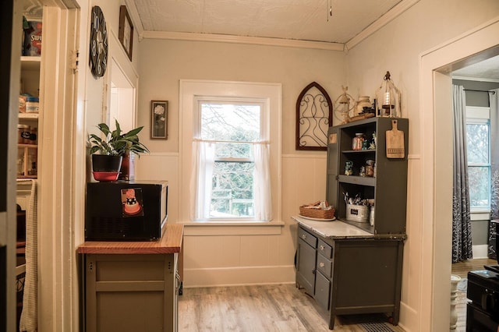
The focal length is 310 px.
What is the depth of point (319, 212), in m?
3.049
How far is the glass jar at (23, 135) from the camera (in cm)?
169.3
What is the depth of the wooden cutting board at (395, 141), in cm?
247.5
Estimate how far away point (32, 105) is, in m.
1.633
